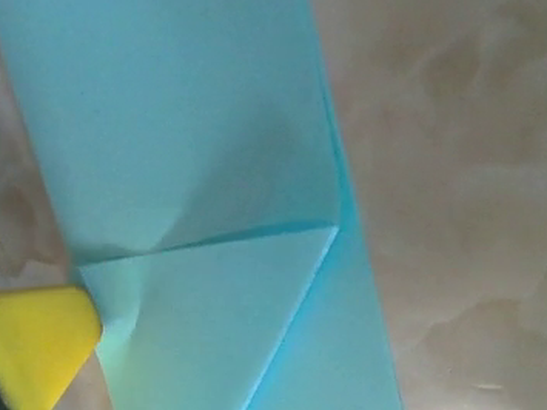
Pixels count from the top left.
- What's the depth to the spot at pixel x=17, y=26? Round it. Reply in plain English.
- From the viewpoint of this photo, the spot at pixel x=17, y=26 is 6 in away.
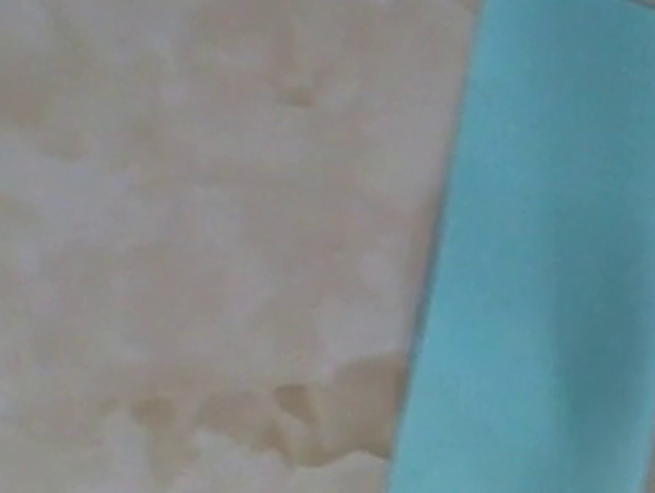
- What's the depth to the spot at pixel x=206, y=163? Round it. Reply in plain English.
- From the viewpoint of this photo, the spot at pixel x=206, y=163 is 8 in away.
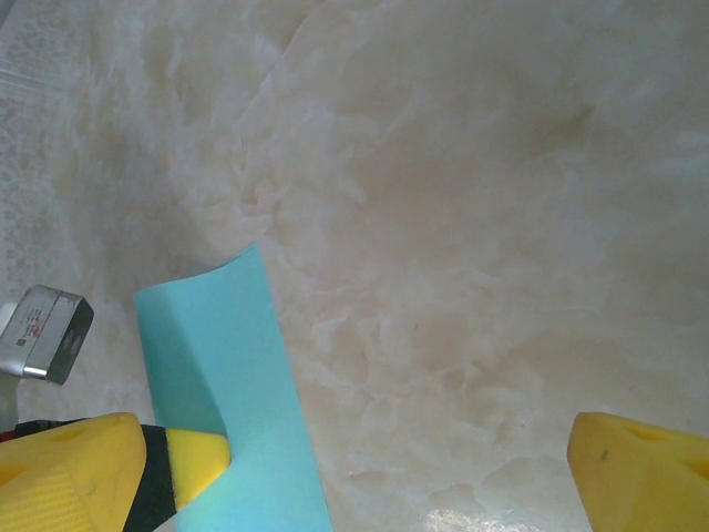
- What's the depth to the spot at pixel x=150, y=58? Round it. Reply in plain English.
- From the viewpoint of this photo, the spot at pixel x=150, y=58 is 12 in away.
